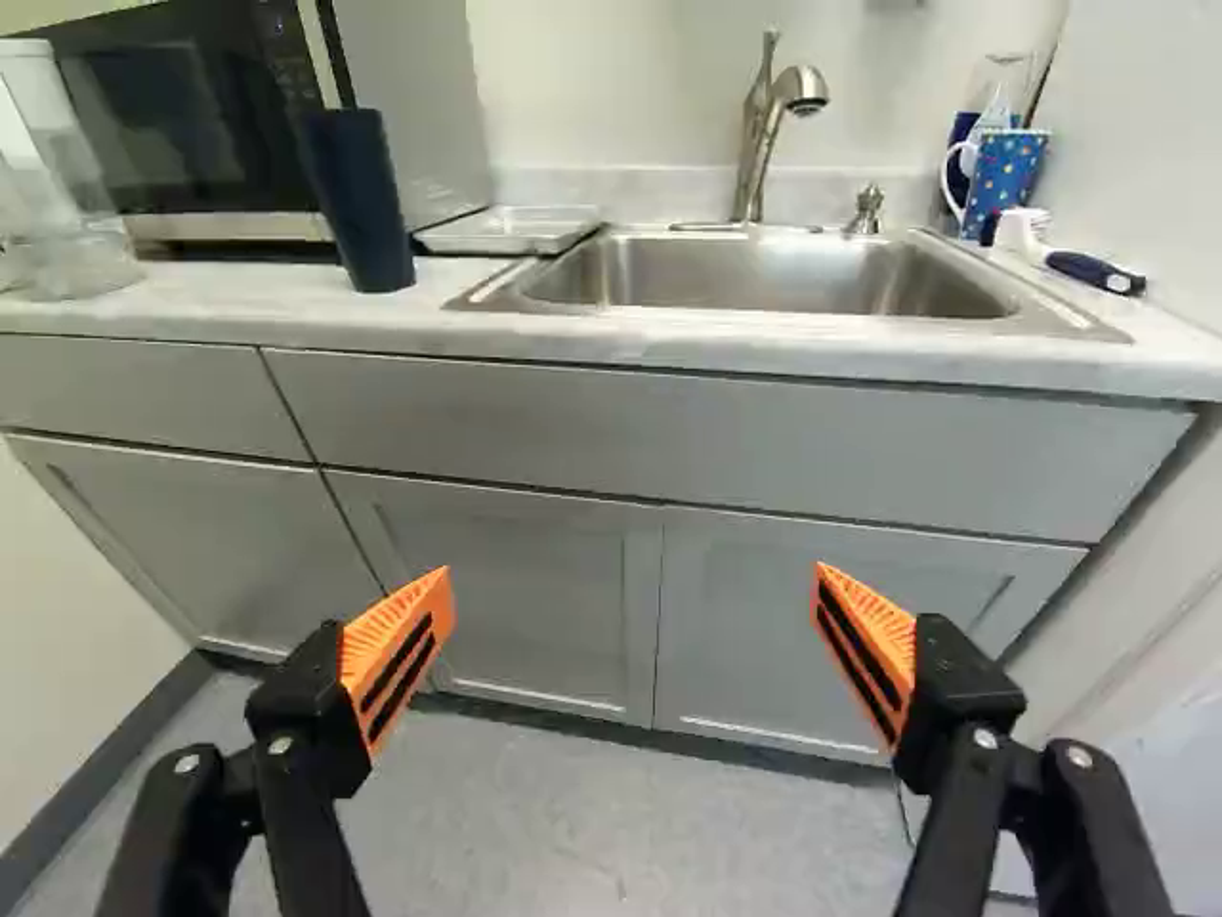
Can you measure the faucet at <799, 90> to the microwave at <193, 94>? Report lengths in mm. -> 730
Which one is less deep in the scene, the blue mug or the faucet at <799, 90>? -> faucet
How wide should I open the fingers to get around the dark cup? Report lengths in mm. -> 77
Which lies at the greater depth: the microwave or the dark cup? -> microwave
